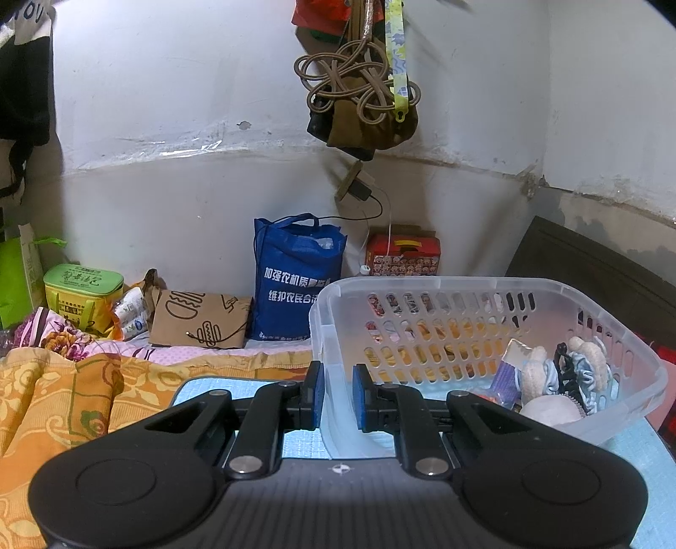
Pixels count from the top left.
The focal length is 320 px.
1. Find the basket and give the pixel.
[465, 285]
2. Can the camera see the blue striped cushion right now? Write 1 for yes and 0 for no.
0
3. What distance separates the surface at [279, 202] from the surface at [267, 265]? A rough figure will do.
195 mm
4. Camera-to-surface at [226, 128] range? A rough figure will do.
732 mm
